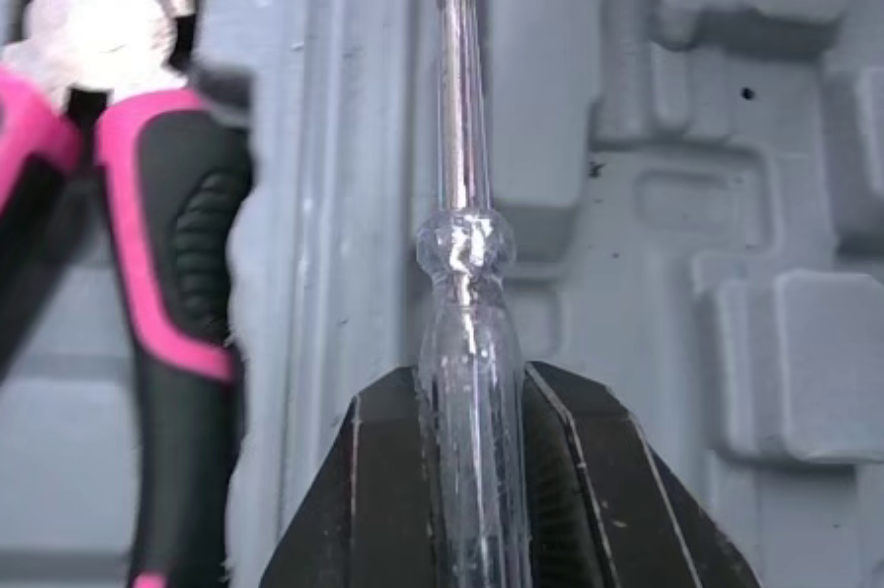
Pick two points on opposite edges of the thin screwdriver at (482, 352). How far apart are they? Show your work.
True span ≈ 1.3 cm
Opposite edges: (421, 357), (520, 349)
Apparent span = √((520 − 421)² + (357 − 349)²) = 99 px
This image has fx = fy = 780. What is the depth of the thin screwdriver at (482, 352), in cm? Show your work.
Distance = focal length × true span ÷ apparent span = 780 × 1.3 ÷ 99 = 10.2 cm
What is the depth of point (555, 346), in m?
0.125
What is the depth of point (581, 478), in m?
0.069
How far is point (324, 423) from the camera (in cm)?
10.4
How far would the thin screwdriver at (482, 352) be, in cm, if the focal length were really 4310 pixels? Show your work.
Distance = focal length × true span ÷ apparent span = 4310 × 1.3 ÷ 99 = 56.6 cm
